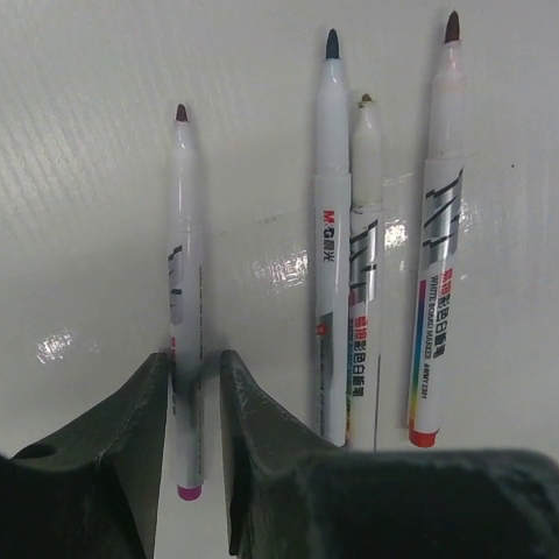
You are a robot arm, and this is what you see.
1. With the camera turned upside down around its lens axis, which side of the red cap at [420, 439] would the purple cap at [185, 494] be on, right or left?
Right.
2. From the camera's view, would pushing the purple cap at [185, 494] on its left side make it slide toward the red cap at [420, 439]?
Yes.
